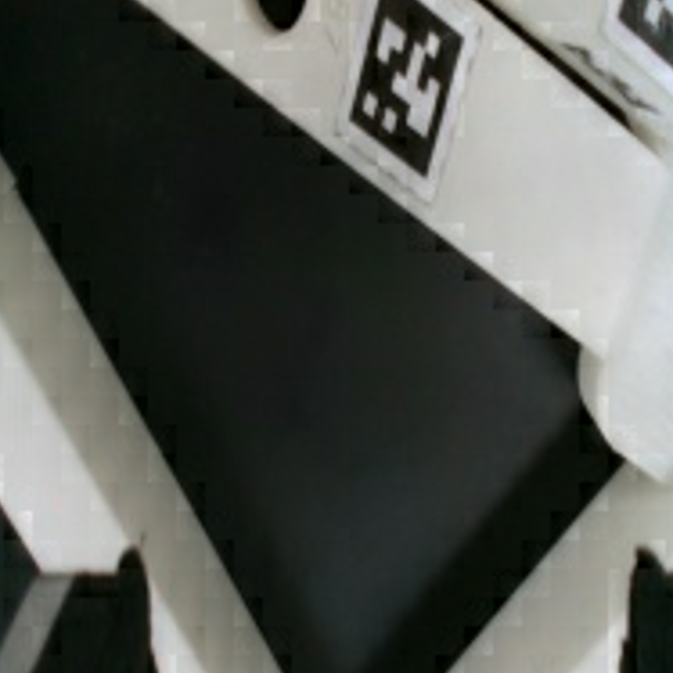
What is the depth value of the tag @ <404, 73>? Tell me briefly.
Roughly 12.8 cm.
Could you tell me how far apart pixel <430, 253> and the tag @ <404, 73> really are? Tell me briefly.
roughly 4.5 cm
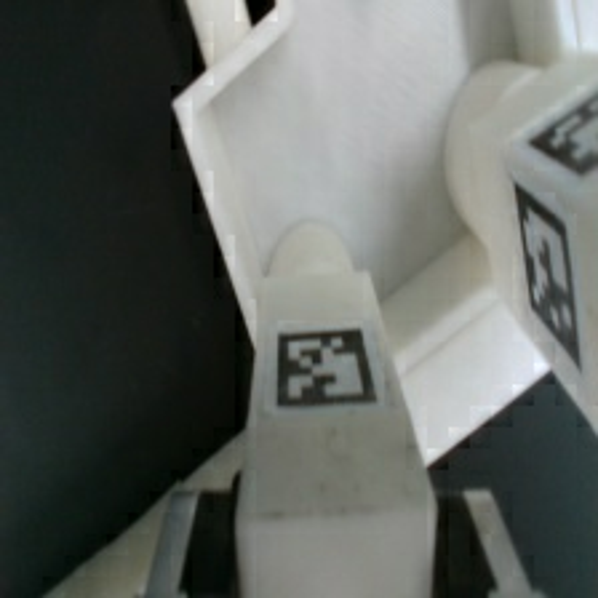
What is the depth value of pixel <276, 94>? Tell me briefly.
Roughly 14.0 cm.
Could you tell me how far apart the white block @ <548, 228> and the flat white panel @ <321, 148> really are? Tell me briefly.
roughly 7.4 cm
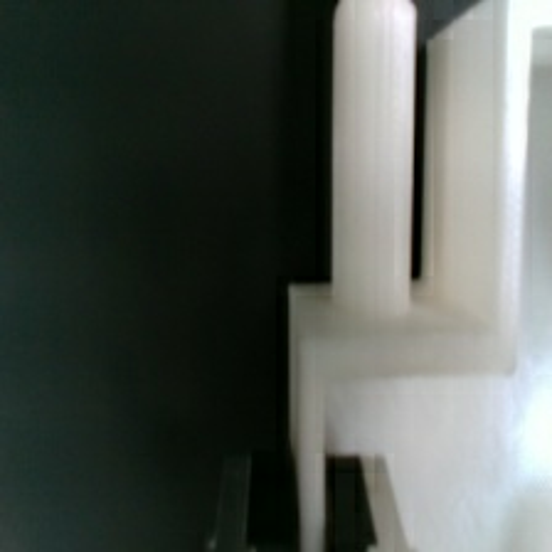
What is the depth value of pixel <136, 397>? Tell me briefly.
Roughly 9.1 cm.
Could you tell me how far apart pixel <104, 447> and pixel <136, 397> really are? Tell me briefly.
roughly 1.0 cm
